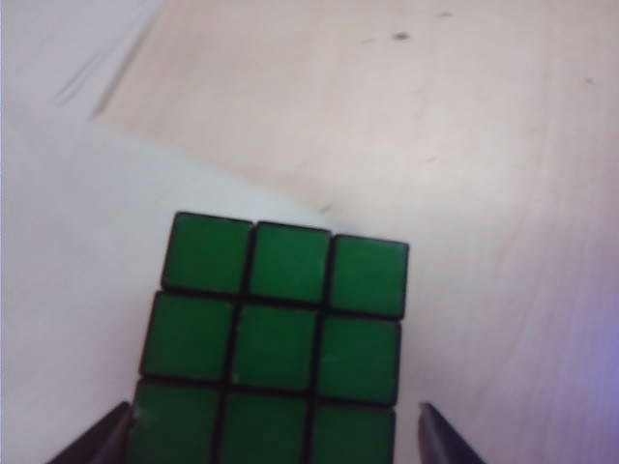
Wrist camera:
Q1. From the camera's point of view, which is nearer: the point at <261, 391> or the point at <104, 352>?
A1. the point at <261, 391>

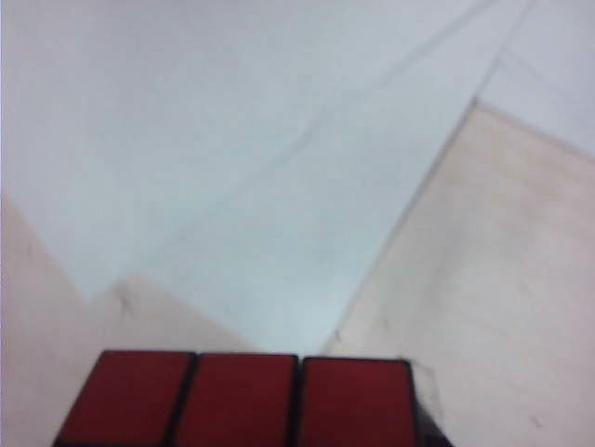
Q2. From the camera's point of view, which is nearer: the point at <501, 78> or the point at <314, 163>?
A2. the point at <501, 78>

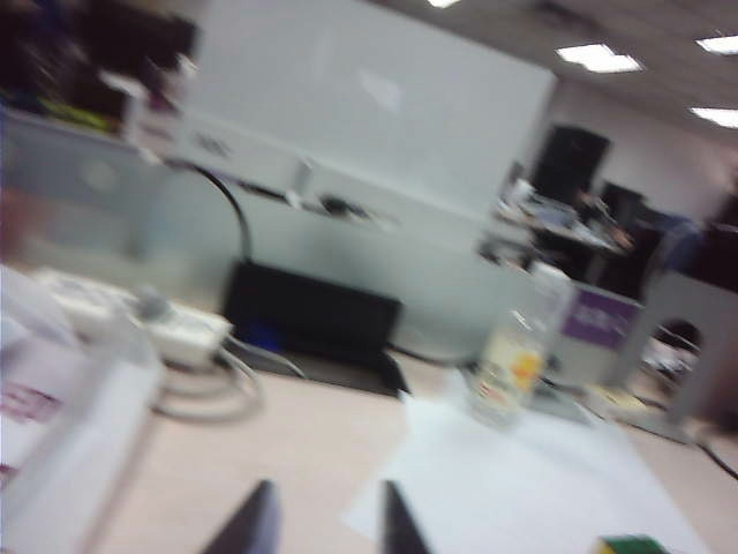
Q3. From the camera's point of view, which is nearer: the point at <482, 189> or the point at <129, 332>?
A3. the point at <129, 332>

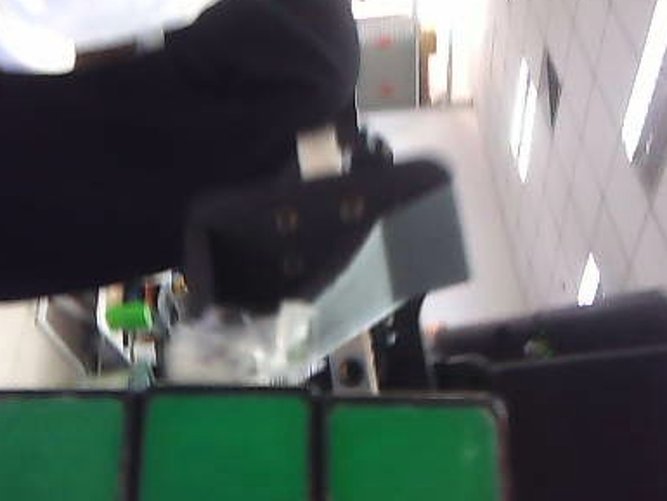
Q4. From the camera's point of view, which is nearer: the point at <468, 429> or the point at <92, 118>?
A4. the point at <468, 429>

